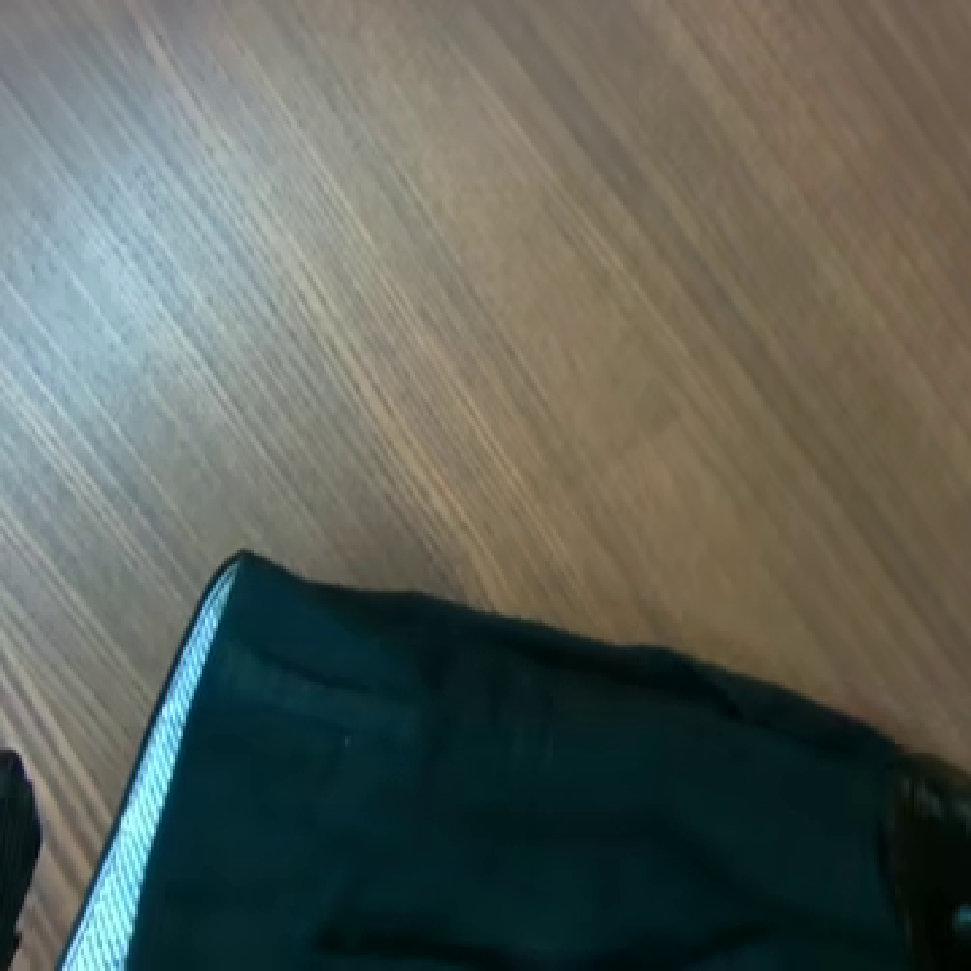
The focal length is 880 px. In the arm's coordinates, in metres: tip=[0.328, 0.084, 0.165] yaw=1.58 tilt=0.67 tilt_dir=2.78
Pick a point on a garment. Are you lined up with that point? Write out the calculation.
Garment: pixel (454, 786)
Going straight down, the gripper lands at: (297, 688)
Error right in the image: about 0.049 m
Error up in the image: about -0.029 m
Image right, in the arm's axes = (cos(yaw), sin(yaw)) = (cos(1.58), sin(1.58)) = (-0.009, 1.000)
Image up, in the arm's axes = (-sin(yaw), cos(yaw)) = (-1.000, -0.009)
Move = error right * image right + error up * image up = 0.049 * (-0.009, 1.000) + (-0.029) * (-1.000, -0.009) = (0.029, 0.049) m
Goal = tip + move = (0.328, 0.084) + (0.029, 0.049) = (0.357, 0.133) m
Distance to move = sqrt(0.029^2 + 0.049^2) = 0.057 m
Lined up (within 0.02 m)? 0.057 >= 0.02, so no
